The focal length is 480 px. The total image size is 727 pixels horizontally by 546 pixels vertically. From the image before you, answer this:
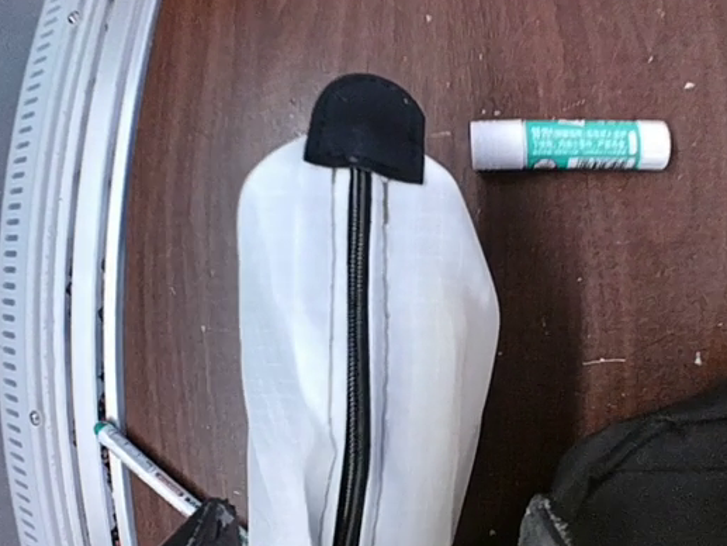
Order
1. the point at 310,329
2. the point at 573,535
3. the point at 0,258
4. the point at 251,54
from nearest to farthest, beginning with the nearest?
1. the point at 573,535
2. the point at 310,329
3. the point at 251,54
4. the point at 0,258

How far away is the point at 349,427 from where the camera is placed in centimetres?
10.4

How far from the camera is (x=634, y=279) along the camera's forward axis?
0.577 feet

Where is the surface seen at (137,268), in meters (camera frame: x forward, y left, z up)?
(0.239, 0.123, 0.002)

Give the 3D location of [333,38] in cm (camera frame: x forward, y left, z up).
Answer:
(21.5, 1.5, 11.5)

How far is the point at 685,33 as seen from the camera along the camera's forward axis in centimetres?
17.0

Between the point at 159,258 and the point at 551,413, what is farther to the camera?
the point at 159,258

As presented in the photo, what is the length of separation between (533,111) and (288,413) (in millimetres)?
159

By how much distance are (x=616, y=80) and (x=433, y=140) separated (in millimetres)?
89

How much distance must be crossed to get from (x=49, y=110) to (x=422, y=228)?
0.955 feet

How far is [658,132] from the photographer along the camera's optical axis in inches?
6.23

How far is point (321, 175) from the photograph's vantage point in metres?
0.114

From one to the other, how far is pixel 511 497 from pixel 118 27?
13.69 inches

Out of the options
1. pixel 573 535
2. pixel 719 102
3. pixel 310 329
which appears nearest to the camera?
pixel 573 535

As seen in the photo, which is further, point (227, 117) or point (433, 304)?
point (227, 117)

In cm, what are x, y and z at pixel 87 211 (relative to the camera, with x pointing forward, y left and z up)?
(25.0, 16.4, 3.6)

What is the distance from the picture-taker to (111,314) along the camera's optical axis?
242 millimetres

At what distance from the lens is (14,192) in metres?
0.270

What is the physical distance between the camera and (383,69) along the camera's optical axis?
8.17 inches

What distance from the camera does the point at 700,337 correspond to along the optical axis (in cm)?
16.6

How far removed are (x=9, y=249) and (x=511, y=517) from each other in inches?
13.57

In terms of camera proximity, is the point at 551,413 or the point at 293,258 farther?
the point at 551,413

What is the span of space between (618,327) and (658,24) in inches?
5.65
